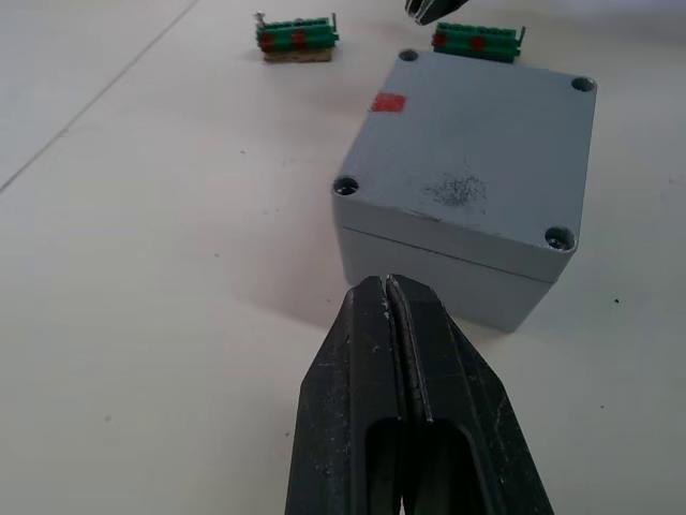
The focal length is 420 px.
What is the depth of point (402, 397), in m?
0.061
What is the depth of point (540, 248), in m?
0.112
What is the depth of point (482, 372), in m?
0.065
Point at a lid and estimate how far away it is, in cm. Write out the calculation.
Pixel: (477, 162)
Edges: (362, 128), (585, 184)
Apparent size = √((585 − 362)² + (184 − 128)²) = 230 px
Actual size ≈ 6.9 cm
Depth = focal length × actual size / apparent size = 420 × 6.9 / 230 = 12.6 cm
